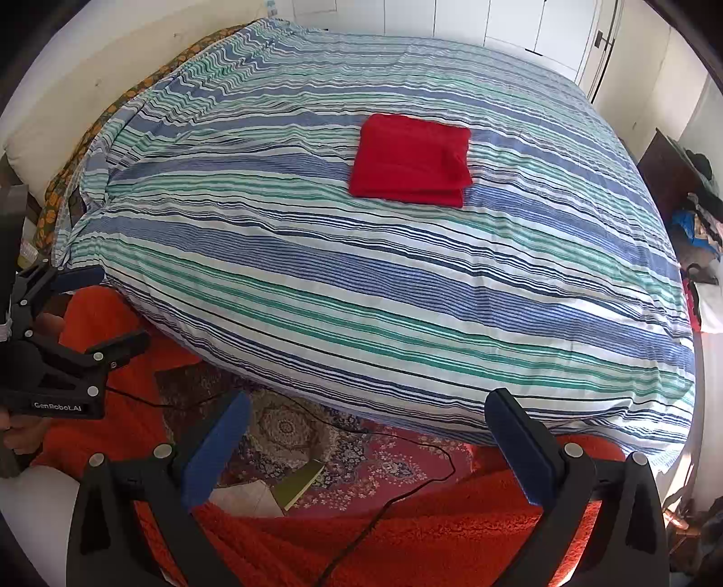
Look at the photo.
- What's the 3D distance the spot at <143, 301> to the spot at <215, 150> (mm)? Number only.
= 380
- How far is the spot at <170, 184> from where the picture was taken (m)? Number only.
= 0.454
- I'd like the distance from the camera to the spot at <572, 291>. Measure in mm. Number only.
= 301
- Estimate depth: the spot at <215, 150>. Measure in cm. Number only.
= 48.8
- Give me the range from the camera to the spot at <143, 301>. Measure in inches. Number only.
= 13.5
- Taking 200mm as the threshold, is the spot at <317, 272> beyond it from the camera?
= yes
